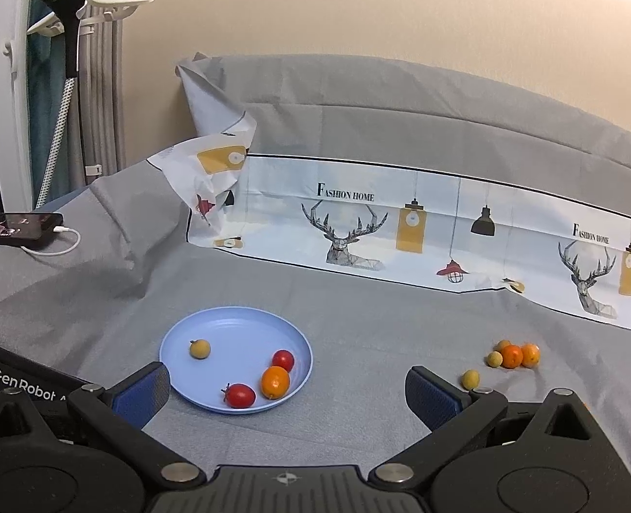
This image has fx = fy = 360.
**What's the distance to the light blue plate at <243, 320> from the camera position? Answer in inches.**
It's 20.3 in away.

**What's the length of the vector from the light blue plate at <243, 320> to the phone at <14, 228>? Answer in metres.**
They're about 0.358 m apart.

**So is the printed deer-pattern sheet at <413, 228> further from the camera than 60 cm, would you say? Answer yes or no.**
Yes

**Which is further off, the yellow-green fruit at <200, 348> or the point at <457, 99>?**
The farther one is the point at <457, 99>.

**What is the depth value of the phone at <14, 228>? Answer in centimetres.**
36.1 cm.

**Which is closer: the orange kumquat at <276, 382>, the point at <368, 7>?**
The orange kumquat at <276, 382> is closer.

